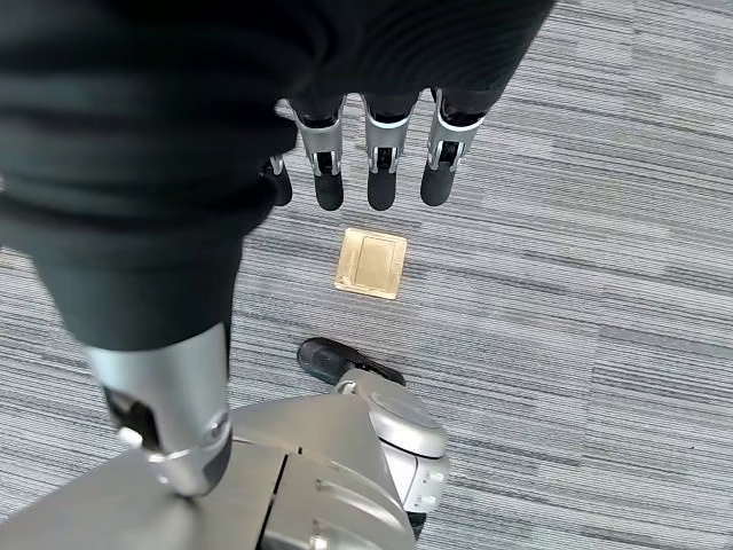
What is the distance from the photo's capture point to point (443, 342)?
59.1cm

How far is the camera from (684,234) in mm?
590

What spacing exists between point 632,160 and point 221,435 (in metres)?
0.757

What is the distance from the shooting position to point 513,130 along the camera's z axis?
1.931 feet

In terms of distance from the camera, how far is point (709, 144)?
0.595 meters

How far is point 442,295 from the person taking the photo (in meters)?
0.593

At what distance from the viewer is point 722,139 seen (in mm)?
596

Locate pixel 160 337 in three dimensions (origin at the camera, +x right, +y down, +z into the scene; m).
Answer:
(-0.036, 0.009, 0.070)

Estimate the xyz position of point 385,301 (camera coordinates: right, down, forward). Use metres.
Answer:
(0.060, 0.015, 0.594)

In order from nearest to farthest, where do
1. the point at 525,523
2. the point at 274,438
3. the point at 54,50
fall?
the point at 54,50
the point at 274,438
the point at 525,523

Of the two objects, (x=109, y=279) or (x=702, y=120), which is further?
(x=702, y=120)

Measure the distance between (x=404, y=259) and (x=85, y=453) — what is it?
609 millimetres

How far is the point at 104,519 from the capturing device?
9.9 cm

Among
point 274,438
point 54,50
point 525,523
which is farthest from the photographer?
point 525,523

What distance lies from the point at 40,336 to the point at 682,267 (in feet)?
3.507

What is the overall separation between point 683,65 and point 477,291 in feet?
1.730

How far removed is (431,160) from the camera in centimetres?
15.9

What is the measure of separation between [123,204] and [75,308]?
2.4 centimetres

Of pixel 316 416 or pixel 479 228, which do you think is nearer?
pixel 316 416

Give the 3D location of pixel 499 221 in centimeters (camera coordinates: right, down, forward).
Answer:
(25.0, -11.8, 59.6)

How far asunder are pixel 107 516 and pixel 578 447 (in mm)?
680

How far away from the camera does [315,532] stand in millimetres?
122

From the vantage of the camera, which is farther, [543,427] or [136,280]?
[543,427]
